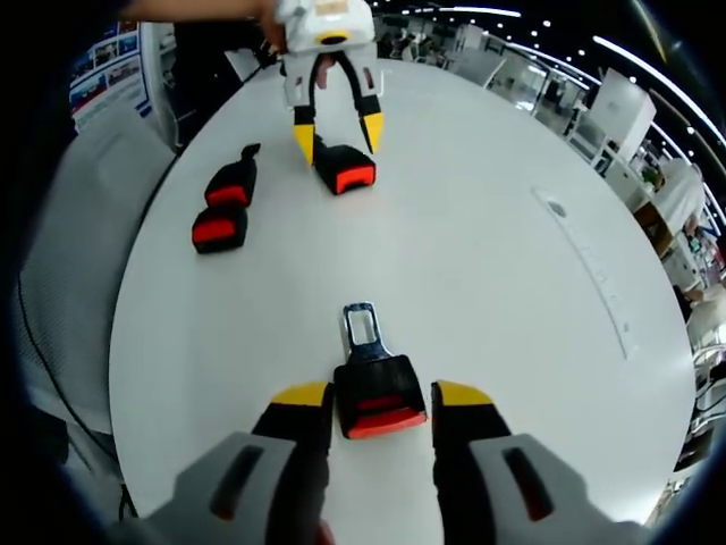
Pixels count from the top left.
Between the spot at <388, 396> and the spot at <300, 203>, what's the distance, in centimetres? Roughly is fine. approx. 20 cm
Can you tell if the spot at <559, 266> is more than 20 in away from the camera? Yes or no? no
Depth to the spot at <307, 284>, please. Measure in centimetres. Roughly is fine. approx. 18 cm
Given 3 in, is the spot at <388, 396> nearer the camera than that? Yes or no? no
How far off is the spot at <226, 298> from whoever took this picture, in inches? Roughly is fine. approx. 7 in
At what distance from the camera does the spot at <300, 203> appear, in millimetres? approx. 230 mm
